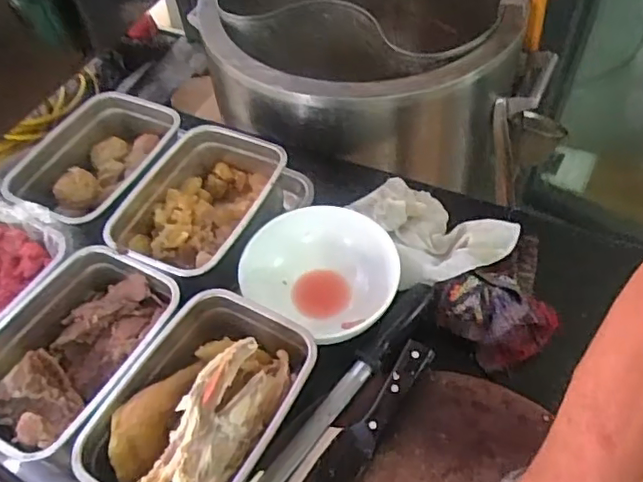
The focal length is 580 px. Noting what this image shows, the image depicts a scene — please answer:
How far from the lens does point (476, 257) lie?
2.118 feet

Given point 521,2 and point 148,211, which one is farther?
point 521,2

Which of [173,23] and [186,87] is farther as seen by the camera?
[173,23]

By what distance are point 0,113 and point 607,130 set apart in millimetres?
1758

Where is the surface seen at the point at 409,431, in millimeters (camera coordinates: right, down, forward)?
(81, 176, 540)

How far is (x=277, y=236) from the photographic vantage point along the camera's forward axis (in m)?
0.66

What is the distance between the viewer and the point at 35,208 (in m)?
0.65

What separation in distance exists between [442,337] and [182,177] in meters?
0.38

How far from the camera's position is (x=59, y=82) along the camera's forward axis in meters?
1.78

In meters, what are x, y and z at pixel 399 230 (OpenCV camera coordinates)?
(0.095, -0.013, 0.708)

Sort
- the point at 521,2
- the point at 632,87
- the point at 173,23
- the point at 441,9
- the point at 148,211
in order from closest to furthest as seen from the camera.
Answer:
the point at 148,211, the point at 521,2, the point at 441,9, the point at 632,87, the point at 173,23

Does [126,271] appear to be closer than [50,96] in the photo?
Yes

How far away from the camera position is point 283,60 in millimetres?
890

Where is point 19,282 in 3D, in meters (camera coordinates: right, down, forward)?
(-0.341, 0.047, 0.663)

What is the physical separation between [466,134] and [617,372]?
1.772ft

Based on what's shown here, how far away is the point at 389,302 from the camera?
0.61 meters

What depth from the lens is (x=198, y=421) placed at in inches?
18.89

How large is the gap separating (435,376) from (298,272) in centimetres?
19.6

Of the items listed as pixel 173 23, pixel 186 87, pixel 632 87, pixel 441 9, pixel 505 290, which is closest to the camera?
pixel 505 290

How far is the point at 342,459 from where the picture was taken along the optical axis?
1.729 feet

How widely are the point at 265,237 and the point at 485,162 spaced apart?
42.5 cm

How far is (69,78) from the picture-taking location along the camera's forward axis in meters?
1.79

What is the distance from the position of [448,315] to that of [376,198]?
20.1 cm
